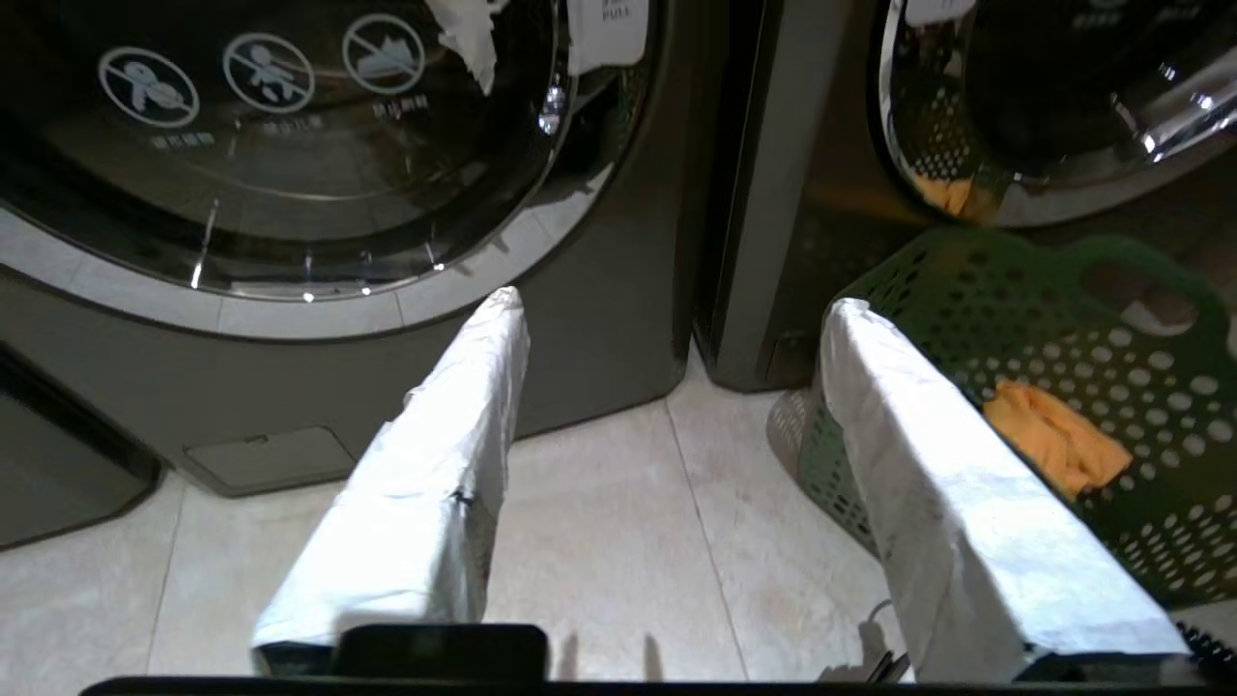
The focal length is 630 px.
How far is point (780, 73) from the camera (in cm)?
51.3
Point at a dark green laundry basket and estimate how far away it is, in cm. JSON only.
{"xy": [977, 291], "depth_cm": 72.0}
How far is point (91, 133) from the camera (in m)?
0.41
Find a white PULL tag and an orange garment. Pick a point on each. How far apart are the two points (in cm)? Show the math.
White PULL tag: at (603, 42), depth ≈ 44.2 cm
Orange garment: at (1079, 457), depth ≈ 69.0 cm
Offset across the image ≈ 62.1 cm
Depth offset = 69.0 - 44.2 = 24.8 cm
Straight-line distance = √(offset across the image² + depth offset²) = √(62.1² + 24.8²) = 66.9 cm
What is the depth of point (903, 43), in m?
0.48
